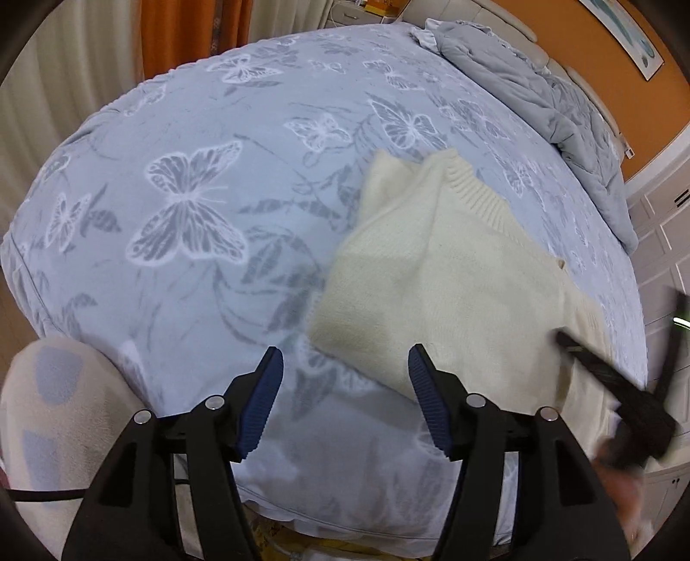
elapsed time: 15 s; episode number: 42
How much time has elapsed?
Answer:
15 s
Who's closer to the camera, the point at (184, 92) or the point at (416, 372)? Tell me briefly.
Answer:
The point at (416, 372) is nearer the lens.
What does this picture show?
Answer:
It shows a cream knitted garment lying on a butterfly-patterned bed, with black gripper fingers in front of it.
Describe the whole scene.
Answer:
A cream knitted garment lies on a bed covered with a pale blue-grey, butterfly-patterned sheet. Black gripper fingers reach in from the bottom of the view, and another black gripper is blurred on the right. Behind the bed there are an orange wall, light curtains and a rumpled grey-blue cover near the headboard.
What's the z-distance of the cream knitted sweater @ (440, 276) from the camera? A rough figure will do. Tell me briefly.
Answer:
About 19 cm.
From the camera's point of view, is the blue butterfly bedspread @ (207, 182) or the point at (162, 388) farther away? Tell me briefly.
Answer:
The blue butterfly bedspread @ (207, 182), it's more distant.
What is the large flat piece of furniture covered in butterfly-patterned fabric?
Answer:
A bed
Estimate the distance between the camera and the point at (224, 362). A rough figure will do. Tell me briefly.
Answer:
It's roughly 15 cm from the lens.
